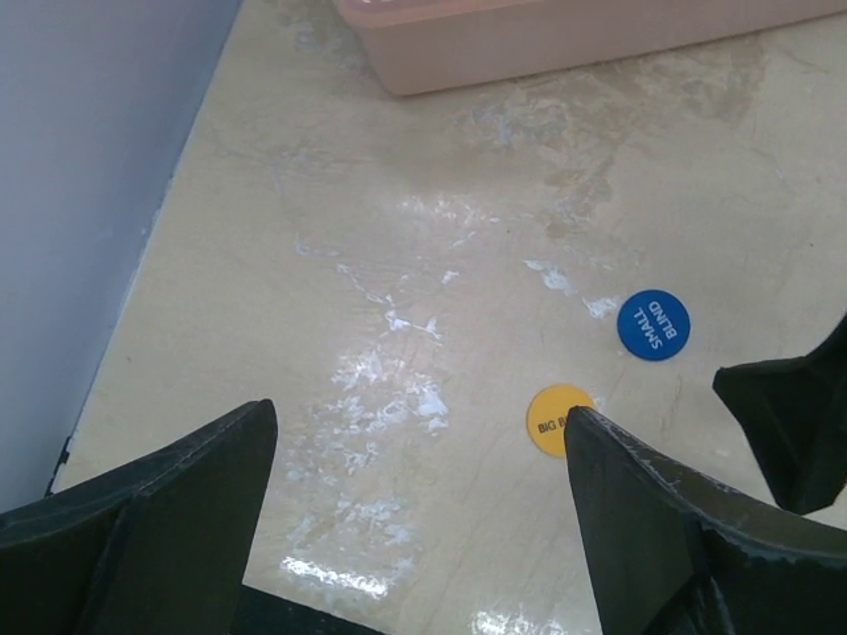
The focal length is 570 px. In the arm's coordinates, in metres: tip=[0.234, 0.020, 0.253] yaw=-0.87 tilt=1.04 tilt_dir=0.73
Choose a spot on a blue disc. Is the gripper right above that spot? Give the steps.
Blue disc: at (653, 320)
Where the gripper would land: (450, 426)
Offset right in the picture ≈ 0.139 m
Offset up in the picture ≈ 0.071 m
Picture right, in the arm's axes = (cos(yaw), sin(yaw)) = (cos(-0.87), sin(-0.87)) = (0.645, -0.764)
Picture up, in the arm's axes = (-sin(yaw), cos(yaw)) = (0.764, 0.645)
Move = offset right · picture right + offset up · picture up = 0.139 · (0.645, -0.764) + 0.071 · (0.764, 0.645) = (0.144, -0.060) m
Goal = tip + move = (0.234, 0.020) + (0.144, -0.060) = (0.378, -0.040) m
Length of the move = √(0.144² + (-0.060)²) = 0.156 m
Lined up (within 0.02 m)? 0.156 ≥ 0.02, so no
